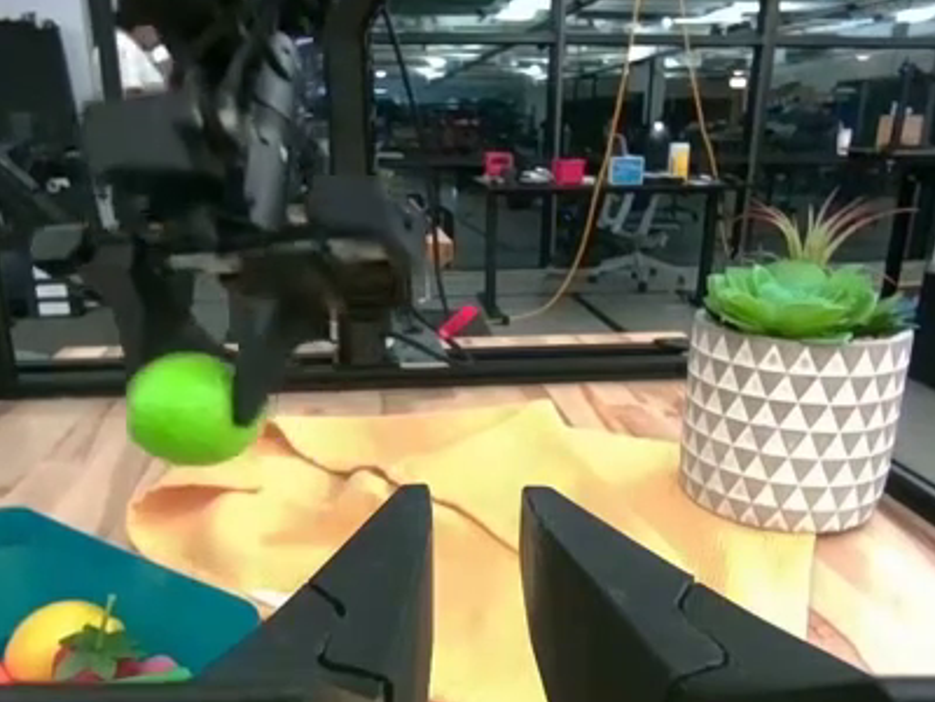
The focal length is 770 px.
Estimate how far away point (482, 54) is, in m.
4.419
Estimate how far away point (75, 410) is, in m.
0.713
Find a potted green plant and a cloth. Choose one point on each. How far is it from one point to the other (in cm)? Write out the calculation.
Potted green plant: at (802, 342), depth ≈ 43.8 cm
Cloth: at (246, 520), depth ≈ 47.9 cm
Difference in the image plane ≈ 34.8 cm
Depth difference = 47.9 - 43.8 = 4.1 cm
Total distance = sqrt(difference in the image plane^2 + depth difference^2) = sqrt(34.8^2 + 4.1^2) = 35.0 cm
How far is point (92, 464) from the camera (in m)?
0.596
